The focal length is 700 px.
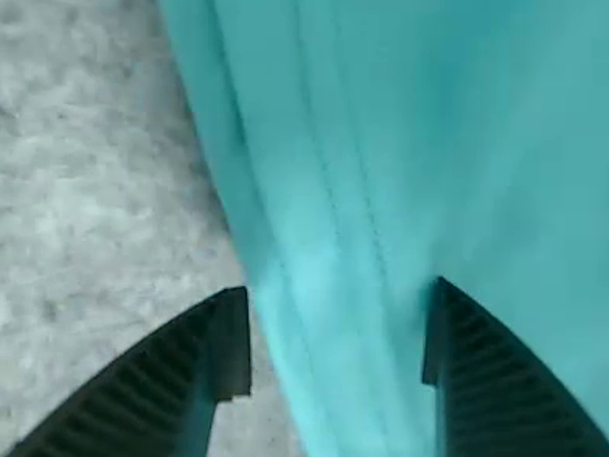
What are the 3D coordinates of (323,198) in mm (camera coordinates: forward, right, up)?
(121, 3, 5)

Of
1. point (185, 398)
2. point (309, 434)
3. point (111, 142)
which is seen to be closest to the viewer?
point (185, 398)

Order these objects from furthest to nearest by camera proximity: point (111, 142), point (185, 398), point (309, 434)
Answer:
point (309, 434)
point (111, 142)
point (185, 398)

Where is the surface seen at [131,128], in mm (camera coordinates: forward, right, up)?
(123, -31, 18)

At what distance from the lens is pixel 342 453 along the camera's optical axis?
15.2cm

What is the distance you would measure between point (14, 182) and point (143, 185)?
0.91 inches

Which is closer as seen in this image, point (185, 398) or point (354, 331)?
point (185, 398)

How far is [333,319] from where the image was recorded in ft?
0.437

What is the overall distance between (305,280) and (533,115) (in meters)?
0.049

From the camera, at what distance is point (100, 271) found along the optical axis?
135mm

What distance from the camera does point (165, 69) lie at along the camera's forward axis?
119 mm

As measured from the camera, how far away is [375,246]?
126 millimetres

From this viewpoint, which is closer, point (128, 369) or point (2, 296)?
point (128, 369)

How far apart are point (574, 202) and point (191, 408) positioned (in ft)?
0.245

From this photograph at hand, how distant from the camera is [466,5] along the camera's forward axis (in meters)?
0.115

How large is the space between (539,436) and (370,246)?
0.045 metres

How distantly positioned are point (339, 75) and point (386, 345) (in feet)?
0.174

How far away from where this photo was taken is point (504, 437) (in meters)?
0.091

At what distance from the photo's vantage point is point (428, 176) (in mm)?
122

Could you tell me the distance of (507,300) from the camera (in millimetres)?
133

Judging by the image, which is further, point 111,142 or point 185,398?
point 111,142

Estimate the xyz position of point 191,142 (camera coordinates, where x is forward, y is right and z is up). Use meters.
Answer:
(0.125, -0.020, 0.015)

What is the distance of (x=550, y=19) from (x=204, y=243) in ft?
0.241
